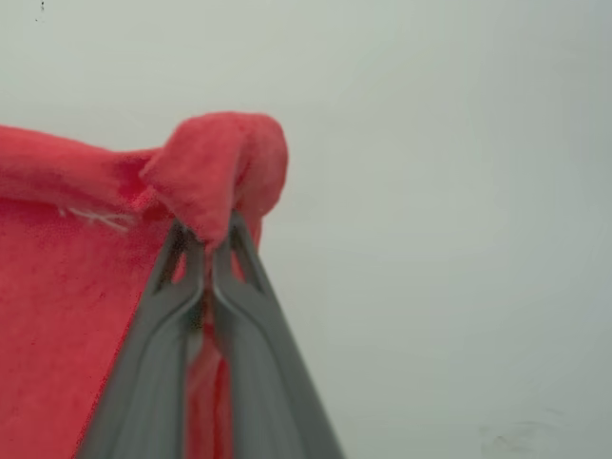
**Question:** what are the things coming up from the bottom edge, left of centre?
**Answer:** the grey gripper fingers

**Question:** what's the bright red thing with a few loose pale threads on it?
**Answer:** It's a piece of red fabric, maybe a towel or cloth.

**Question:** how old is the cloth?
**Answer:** can't tell from the photo

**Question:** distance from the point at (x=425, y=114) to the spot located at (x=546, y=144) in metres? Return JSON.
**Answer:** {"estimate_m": 0.128}

